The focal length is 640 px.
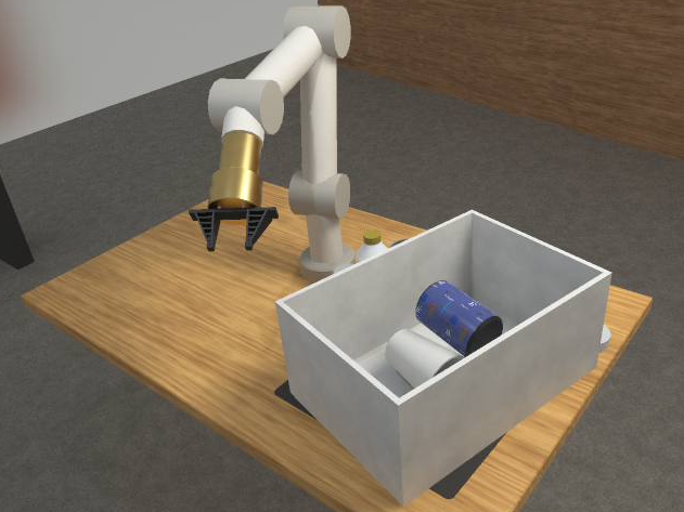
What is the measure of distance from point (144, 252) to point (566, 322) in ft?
2.940

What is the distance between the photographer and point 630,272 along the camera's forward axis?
2.694 metres

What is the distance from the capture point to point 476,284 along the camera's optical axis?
110.3 centimetres

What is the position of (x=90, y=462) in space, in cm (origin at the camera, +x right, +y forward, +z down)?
(-80.6, 204.9, 66.3)

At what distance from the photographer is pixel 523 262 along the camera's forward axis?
3.248 ft

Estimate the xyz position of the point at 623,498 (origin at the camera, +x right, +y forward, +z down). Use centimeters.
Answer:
(78.4, 177.6, 67.5)

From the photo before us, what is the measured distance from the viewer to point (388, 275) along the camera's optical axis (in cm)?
98.2

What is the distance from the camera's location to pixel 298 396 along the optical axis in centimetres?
94.1

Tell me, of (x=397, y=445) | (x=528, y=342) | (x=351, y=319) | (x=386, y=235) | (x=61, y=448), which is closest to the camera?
(x=397, y=445)

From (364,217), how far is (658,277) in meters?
1.763

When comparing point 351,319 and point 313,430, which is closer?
point 313,430

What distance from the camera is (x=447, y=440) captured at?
0.779 metres

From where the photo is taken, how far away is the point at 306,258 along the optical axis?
1228 mm

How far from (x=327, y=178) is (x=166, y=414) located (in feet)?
4.606

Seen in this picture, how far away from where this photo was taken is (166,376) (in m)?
1.023

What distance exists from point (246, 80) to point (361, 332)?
0.426m

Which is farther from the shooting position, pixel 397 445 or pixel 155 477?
pixel 155 477
